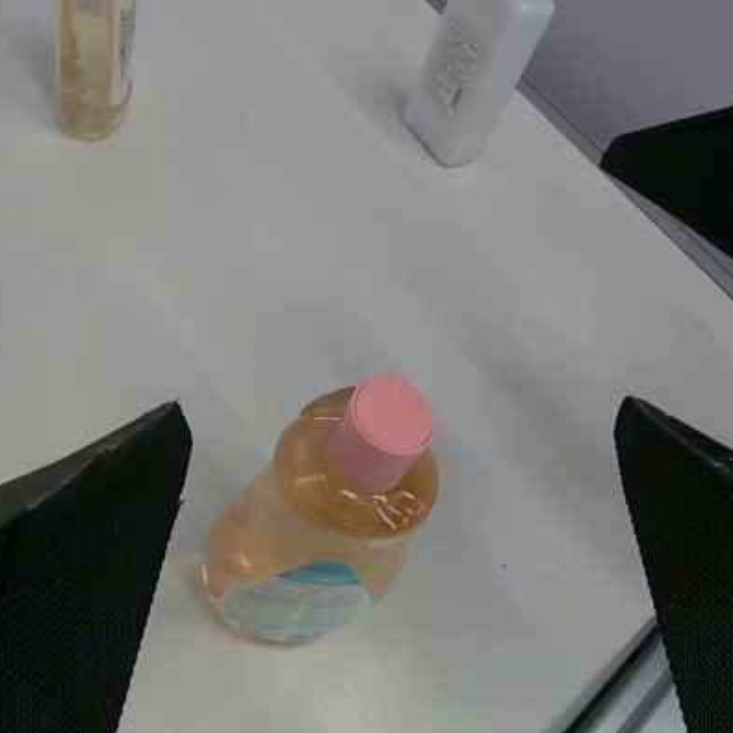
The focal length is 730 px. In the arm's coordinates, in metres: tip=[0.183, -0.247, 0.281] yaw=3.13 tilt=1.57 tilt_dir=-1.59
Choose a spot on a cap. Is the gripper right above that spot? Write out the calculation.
Cap: pixel (385, 429)
Spot straight below the gripper: (223, 709)
Offset right in the picture ≈ 0.019 m
Offset up in the picture ≈ 0.045 m
Picture right, in the arm's axes = (cos(yaw), sin(yaw)) = (cos(3.13), sin(3.13)) = (-1.000, 0.012)
Picture up, in the arm's axes = (-sin(yaw), cos(yaw)) = (-0.012, -1.000)
Move = offset right × picture right + offset up × picture up = 0.019 × (-1.000, 0.012) + 0.045 × (-0.012, -1.000) = (-0.020, -0.045) m
Goal = tip + move = (0.183, -0.247) + (-0.020, -0.045) = (0.163, -0.292) m
Length of the move = √((-0.020)² + (-0.045)²) = 0.049 m
Lined up (within 0.02 m)? 0.049 ≥ 0.02, so no
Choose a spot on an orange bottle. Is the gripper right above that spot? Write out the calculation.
Orange bottle: pixel (305, 550)
Spot straight below the gripper: (223, 709)
Offset right in the picture ≈ 0.009 m
Offset up in the picture ≈ 0.028 m
Picture right, in the arm's axes = (cos(yaw), sin(yaw)) = (cos(3.13), sin(3.13)) = (-1.000, 0.012)
Picture up, in the arm's axes = (-sin(yaw), cos(yaw)) = (-0.012, -1.000)
Move = offset right × picture right + offset up × picture up = 0.009 × (-1.000, 0.012) + 0.028 × (-0.012, -1.000) = (-0.009, -0.028) m
Goal = tip + move = (0.183, -0.247) + (-0.009, -0.028) = (0.174, -0.275) m
Length of the move = √((-0.009)² + (-0.028)²) = 0.029 m
Lined up (within 0.02 m)? 0.029 ≥ 0.02, so no
